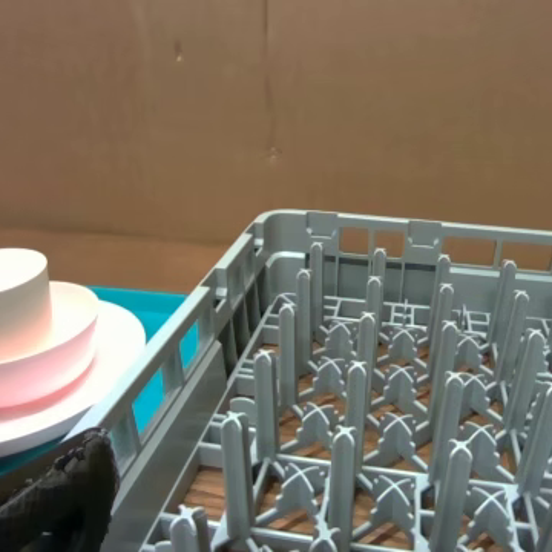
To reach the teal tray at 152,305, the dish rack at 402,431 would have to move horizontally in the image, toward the left.
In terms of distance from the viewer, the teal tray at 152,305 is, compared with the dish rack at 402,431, farther.
